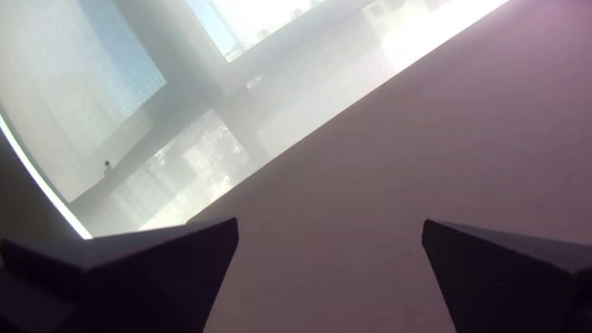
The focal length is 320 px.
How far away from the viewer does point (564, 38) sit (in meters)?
0.252

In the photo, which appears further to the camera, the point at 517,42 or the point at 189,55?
the point at 189,55

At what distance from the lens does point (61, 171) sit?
62.9 cm

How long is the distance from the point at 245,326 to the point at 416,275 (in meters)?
0.146

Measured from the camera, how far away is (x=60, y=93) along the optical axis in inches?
22.32

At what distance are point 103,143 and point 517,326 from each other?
755mm

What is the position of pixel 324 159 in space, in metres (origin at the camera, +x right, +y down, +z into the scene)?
(0.034, -0.008, 0.382)

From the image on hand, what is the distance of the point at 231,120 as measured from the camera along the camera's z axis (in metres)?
0.657

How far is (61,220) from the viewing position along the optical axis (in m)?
0.650

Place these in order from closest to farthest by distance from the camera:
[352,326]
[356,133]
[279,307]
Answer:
[352,326], [279,307], [356,133]

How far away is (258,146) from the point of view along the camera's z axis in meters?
0.685

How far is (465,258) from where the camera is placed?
0.249ft

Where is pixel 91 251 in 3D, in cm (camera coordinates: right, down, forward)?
(-4.4, 1.8, 5.5)

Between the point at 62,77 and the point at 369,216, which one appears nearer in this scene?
the point at 369,216

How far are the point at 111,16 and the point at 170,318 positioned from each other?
0.681m

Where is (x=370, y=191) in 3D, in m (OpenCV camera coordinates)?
(0.068, 0.023, 0.283)

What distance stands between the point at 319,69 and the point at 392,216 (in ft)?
1.542

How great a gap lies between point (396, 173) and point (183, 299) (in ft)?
0.779

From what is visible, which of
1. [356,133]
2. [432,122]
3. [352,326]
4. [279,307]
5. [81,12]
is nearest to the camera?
[352,326]

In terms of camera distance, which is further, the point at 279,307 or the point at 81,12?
the point at 81,12

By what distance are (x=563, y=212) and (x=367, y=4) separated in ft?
1.954

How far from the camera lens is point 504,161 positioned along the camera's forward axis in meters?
0.206

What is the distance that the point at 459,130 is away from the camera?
26.9 centimetres
